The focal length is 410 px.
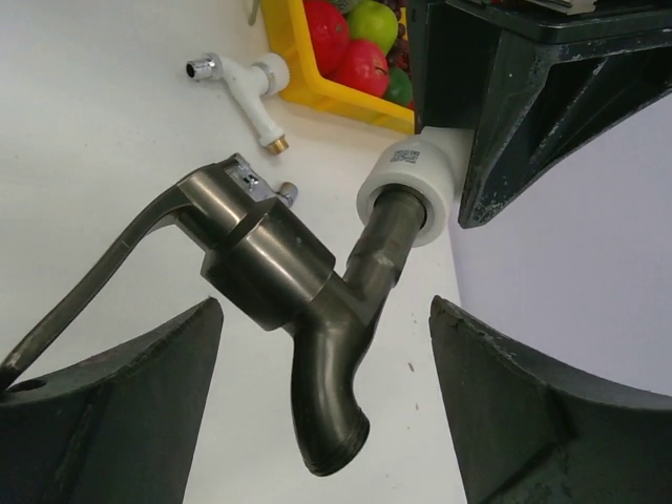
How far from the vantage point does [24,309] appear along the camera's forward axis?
24.2 centimetres

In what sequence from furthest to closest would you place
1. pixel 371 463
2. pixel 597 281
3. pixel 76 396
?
pixel 597 281
pixel 371 463
pixel 76 396

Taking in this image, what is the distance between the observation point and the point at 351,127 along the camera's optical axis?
56.1cm

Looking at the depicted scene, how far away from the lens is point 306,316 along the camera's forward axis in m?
0.112

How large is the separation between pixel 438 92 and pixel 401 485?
463 millimetres

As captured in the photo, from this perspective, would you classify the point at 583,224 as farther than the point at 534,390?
Yes

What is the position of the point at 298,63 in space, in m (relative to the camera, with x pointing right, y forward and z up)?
(-0.038, 0.423, 0.198)

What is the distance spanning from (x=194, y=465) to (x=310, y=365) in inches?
9.83

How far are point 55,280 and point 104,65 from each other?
0.557ft

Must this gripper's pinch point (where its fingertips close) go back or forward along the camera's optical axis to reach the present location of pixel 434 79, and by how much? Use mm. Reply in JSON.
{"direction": "forward", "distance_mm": 33}

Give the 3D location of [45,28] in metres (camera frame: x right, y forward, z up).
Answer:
(-0.202, 0.284, 0.158)

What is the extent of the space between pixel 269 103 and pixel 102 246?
24.4cm

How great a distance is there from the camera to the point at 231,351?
1.135ft

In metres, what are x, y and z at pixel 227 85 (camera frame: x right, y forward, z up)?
(-0.107, 0.403, 0.167)

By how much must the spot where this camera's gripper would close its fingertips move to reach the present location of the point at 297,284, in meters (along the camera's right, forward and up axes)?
(-0.006, -0.039, 0.012)

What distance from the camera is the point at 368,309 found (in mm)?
123

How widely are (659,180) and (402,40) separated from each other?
40.4 centimetres

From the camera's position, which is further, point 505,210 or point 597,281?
point 505,210

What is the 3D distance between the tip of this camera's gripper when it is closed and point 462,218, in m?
0.072

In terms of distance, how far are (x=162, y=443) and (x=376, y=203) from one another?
0.364ft

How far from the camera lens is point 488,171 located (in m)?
0.154

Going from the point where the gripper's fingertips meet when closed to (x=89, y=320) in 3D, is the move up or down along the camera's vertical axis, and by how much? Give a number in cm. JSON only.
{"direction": "down", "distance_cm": 2.3}

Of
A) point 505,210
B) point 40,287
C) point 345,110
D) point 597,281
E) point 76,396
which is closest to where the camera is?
point 76,396

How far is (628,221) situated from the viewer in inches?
22.61

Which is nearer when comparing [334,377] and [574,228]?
[334,377]

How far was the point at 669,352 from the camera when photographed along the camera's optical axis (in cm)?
53.8

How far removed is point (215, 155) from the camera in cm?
37.5
